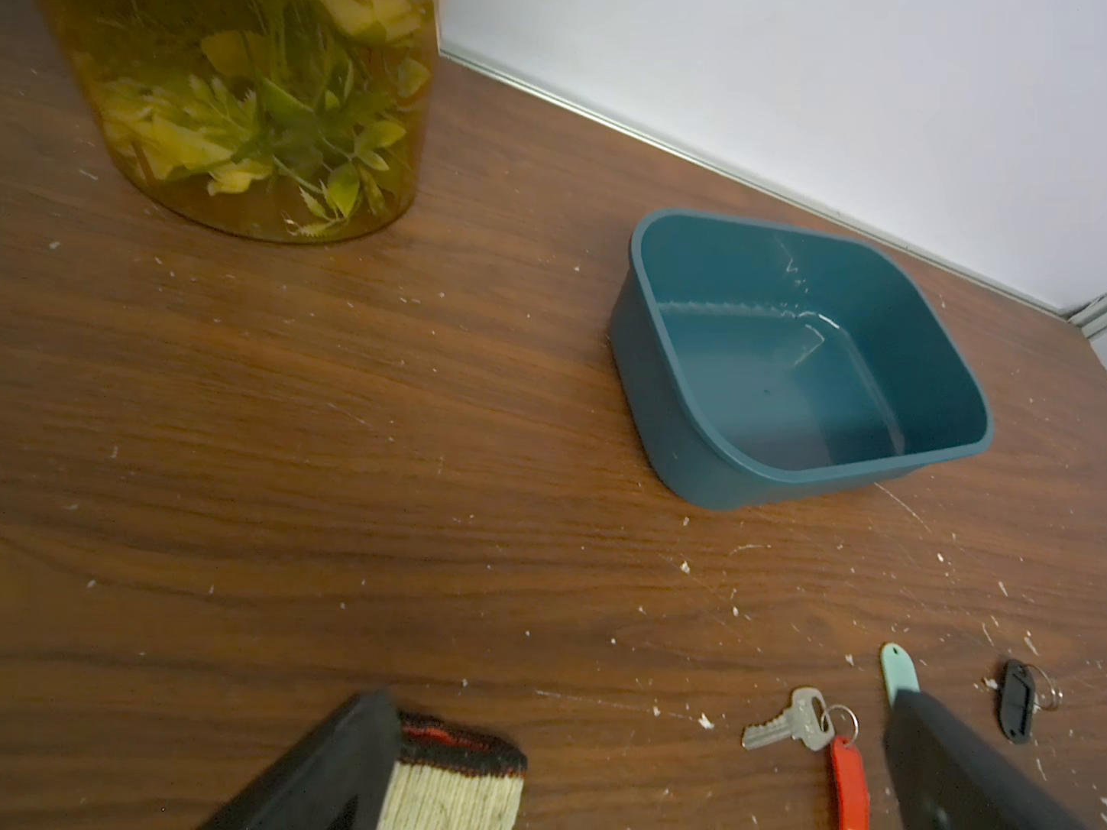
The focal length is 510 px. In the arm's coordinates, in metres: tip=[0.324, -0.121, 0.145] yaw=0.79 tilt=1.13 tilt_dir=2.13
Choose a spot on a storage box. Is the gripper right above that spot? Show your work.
Storage box: pixel (792, 358)
Spot straight below the gripper: (485, 748)
Offset right in the image ~ 0.194 m
Offset up in the image ~ 0.237 m
Image right, in the arm's axes = (cos(yaw), sin(yaw)) = (cos(0.79), sin(0.79)) = (0.704, 0.710)
Image up, in the arm's axes = (-sin(yaw), cos(yaw)) = (-0.710, 0.704)
Move = offset right * image right + offset up * image up = 0.194 * (0.704, 0.710) + 0.237 * (-0.710, 0.704) = (-0.032, 0.305) m
Goal = tip + move = (0.324, -0.121) + (-0.032, 0.305) = (0.292, 0.184) m
Length of the move = sqrt((-0.032)**2 + 0.305**2) = 0.307 m
Lined up (within 0.02 m)? 0.307 >= 0.02, so no
